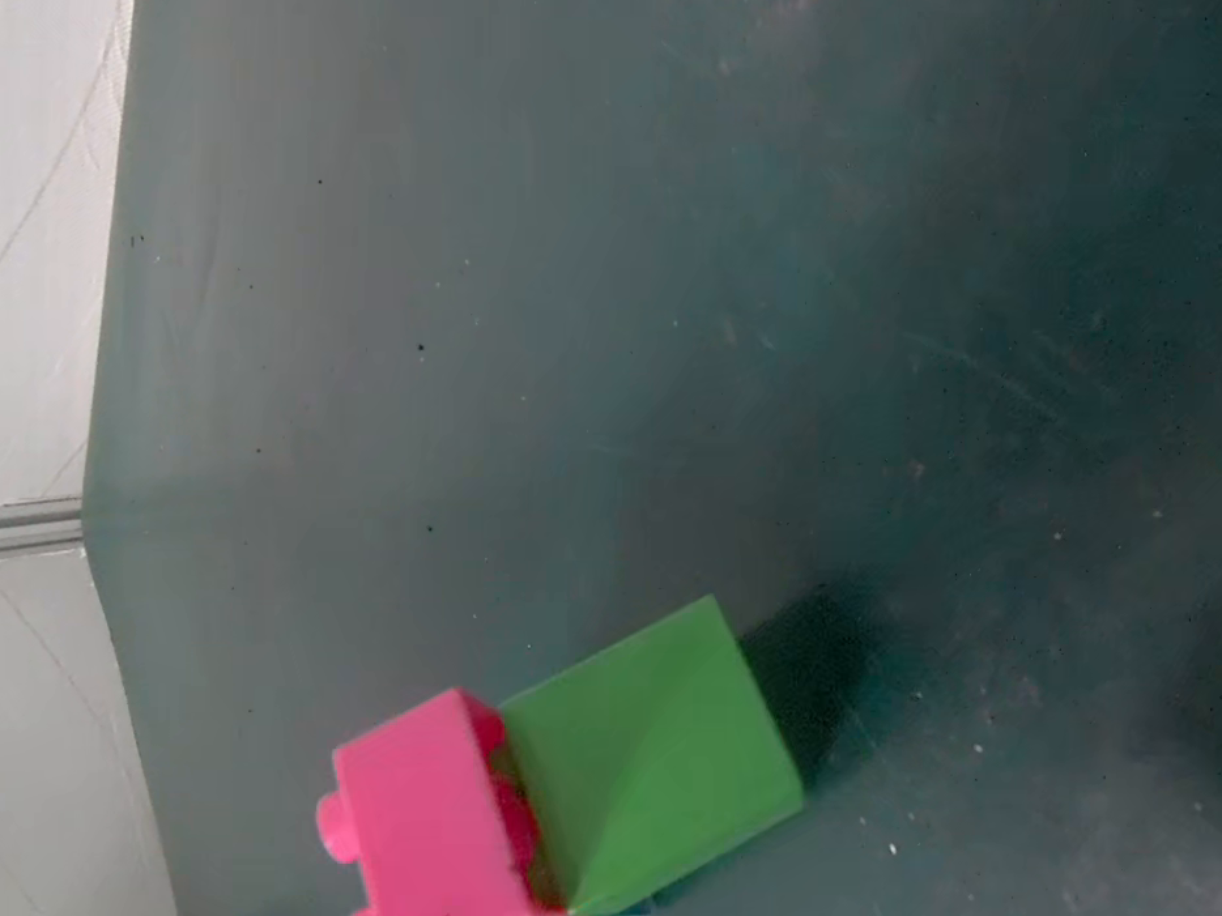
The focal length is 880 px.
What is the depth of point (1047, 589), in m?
0.124
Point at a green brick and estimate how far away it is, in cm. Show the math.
Location: (644, 745)
Edges: (537, 818), (763, 705)
Size in pixels = sqrt((763 - 537)^2 + (818 - 705)^2) = 253 px
Actual size: about 3.8 cm
Distance from the camera = focal length * actual size / size in pixels = 880 * 3.8 / 253 = 13.2 cm
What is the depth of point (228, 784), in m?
0.473
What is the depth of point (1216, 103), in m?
0.103
